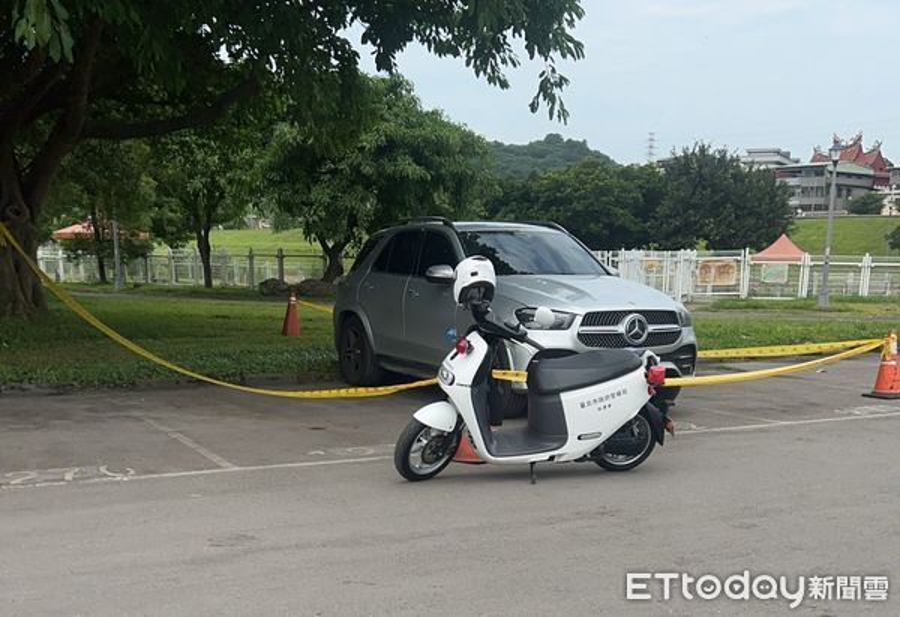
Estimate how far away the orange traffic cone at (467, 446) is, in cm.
664.5
